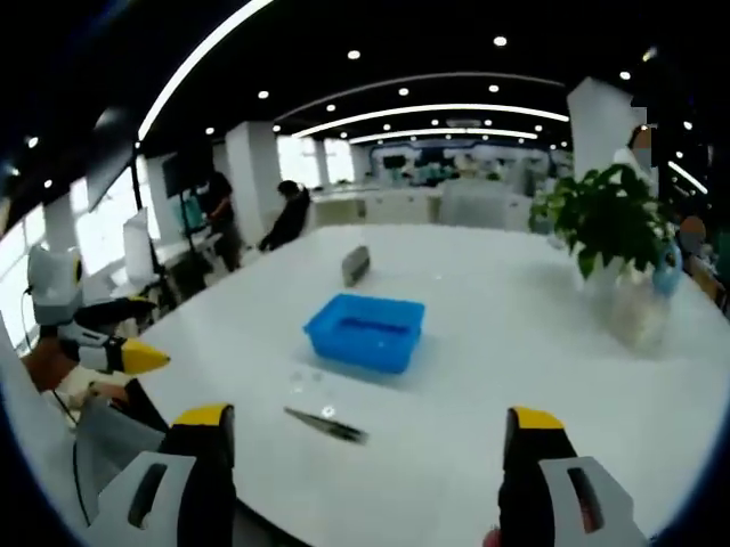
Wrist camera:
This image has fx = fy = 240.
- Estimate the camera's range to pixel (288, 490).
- Somewhere near 0.183 m.
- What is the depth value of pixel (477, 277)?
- Roughly 0.571 m.
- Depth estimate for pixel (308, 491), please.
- Looks like 0.183 m.
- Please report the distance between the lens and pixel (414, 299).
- Roughly 0.515 m from the viewpoint.
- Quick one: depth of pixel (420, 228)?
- 1.041 m, roughly.
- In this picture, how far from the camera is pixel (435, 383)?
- It's roughly 0.308 m from the lens.
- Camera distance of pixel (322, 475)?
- The camera is 0.202 m from pixel (322, 475).
